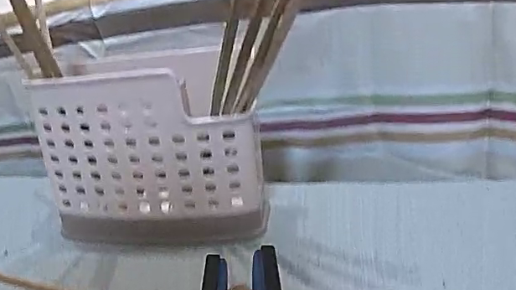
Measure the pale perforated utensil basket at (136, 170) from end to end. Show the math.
True span: about 16.1 cm
Edge pixels: (135, 55), (157, 243)
Span in the image = sqrt((157 - 135)^2 + (243 - 55)^2) = 189 px
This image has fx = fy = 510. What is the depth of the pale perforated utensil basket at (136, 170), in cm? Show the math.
Distance = focal length * true span / span in the image = 510 * 16.1 / 189 = 43.4 cm
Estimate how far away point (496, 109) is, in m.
0.506
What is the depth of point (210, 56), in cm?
42.0
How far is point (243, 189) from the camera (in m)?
0.400
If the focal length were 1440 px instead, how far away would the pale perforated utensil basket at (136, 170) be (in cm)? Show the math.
Distance = focal length * true span / span in the image = 1440 * 16.1 / 189 = 122.7 cm
